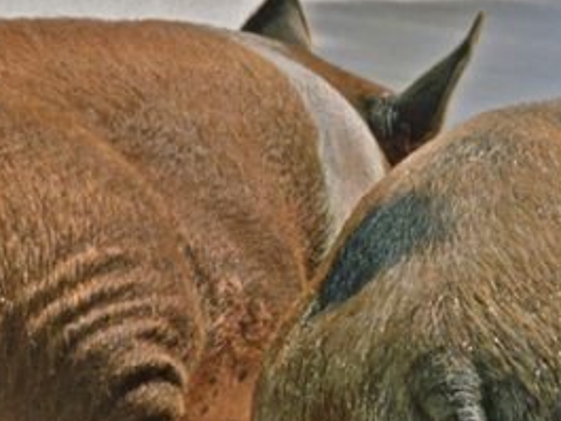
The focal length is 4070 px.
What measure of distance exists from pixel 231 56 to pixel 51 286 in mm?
1645

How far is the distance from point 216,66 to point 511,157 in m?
1.48

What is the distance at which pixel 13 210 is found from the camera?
24.1ft

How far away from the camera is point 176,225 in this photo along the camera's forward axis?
25.9 feet

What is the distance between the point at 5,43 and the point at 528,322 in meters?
1.87

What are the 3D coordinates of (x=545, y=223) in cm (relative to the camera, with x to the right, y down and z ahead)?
(45, 2, 697)

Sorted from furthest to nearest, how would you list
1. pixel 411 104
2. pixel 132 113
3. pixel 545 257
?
pixel 411 104
pixel 132 113
pixel 545 257

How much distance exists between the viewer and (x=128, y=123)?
803 cm

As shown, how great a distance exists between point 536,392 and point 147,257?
1356mm

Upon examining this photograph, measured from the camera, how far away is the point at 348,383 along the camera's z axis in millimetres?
6583

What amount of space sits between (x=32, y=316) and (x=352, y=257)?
0.61 metres

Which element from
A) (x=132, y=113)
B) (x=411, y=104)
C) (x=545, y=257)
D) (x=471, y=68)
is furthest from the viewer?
(x=471, y=68)

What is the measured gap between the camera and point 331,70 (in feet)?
32.4

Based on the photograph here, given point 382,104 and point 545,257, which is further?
point 382,104

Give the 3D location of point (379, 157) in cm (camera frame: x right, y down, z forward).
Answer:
(23, -12, 935)

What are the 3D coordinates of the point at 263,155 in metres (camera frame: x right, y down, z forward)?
(-0.04, -0.12, 8.51)

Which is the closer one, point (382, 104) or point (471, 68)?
point (382, 104)

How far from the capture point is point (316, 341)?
6820 mm

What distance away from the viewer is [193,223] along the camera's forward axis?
26.3ft

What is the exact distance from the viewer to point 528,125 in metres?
7.62

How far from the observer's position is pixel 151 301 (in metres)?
7.60

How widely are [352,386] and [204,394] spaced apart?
1.49 m

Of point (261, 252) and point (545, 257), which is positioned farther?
point (261, 252)
